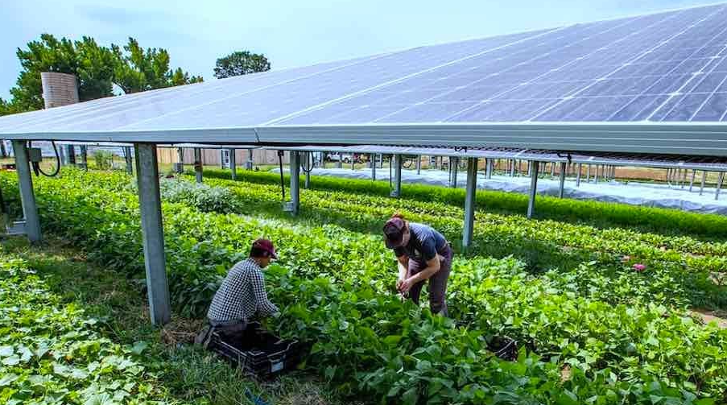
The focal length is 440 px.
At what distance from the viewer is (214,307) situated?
423 centimetres

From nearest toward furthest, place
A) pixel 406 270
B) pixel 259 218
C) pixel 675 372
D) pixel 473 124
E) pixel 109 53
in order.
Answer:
pixel 473 124, pixel 675 372, pixel 406 270, pixel 259 218, pixel 109 53

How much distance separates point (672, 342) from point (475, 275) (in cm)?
230

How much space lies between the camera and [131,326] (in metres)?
4.92

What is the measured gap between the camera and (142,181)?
4.90 m

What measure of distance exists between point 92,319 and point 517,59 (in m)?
5.49

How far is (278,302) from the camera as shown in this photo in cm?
478

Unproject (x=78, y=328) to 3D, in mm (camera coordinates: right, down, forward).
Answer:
(-2807, 1257, 4546)

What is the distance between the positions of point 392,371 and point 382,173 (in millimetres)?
23460

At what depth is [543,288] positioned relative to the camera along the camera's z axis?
5229 mm

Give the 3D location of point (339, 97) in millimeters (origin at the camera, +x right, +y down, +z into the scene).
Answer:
(-229, -1071, 4561)

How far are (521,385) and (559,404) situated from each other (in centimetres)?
26

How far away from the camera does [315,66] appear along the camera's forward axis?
9331 mm

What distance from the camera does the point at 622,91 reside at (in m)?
2.72

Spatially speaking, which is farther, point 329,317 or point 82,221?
point 82,221

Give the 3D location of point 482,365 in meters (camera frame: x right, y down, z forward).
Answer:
(0.87, 1.18, 3.04)

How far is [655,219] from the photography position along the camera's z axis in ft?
39.3

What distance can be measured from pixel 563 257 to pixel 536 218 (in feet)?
17.6

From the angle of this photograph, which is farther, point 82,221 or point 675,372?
point 82,221

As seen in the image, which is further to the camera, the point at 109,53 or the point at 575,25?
the point at 109,53

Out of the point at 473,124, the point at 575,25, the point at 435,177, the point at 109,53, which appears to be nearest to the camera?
the point at 473,124

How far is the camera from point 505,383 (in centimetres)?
278

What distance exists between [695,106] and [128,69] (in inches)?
1939
